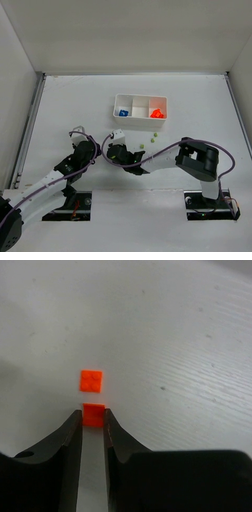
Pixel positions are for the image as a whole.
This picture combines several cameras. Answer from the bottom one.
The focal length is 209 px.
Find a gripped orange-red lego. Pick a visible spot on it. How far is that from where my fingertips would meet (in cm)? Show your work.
Where the fingertips would meet: at (93, 413), depth ≈ 14.9 cm
Gripped orange-red lego: at (94, 415), depth ≈ 15.4 cm
Ahead = object depth - fingertip depth = 15.4 - 14.9 = 0.5 cm
Right of the fingertips ≈ 0.0 cm
Down from the fingertips ≈ 0.2 cm
Total distance = √(ahead² + right² + down²) = √(0.5² + 0.0² + 0.2²) = 0.5 cm
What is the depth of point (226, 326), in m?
0.14
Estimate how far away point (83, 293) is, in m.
0.16
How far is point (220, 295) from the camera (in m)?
0.15
